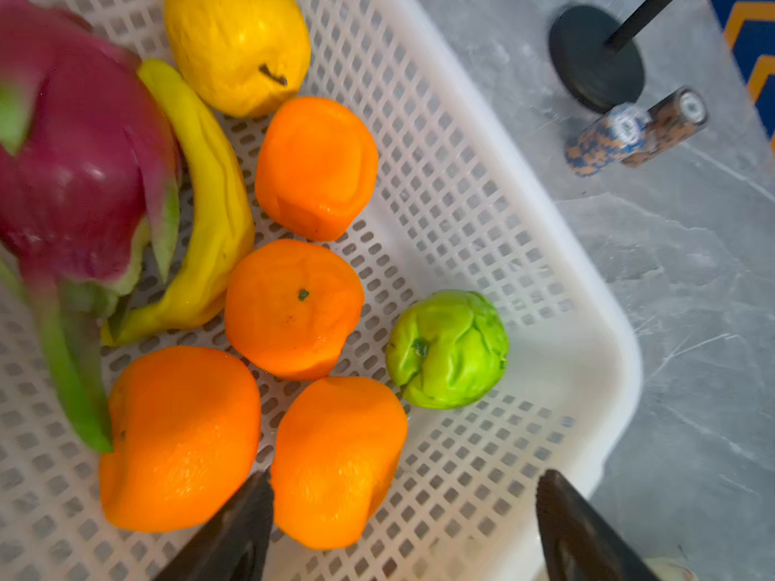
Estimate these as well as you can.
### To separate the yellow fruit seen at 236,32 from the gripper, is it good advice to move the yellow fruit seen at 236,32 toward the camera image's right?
no

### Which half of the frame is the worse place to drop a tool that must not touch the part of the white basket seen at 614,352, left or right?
right

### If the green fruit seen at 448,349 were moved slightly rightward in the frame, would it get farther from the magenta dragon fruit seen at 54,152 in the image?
yes

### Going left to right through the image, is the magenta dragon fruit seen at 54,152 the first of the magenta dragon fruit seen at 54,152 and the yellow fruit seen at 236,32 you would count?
yes

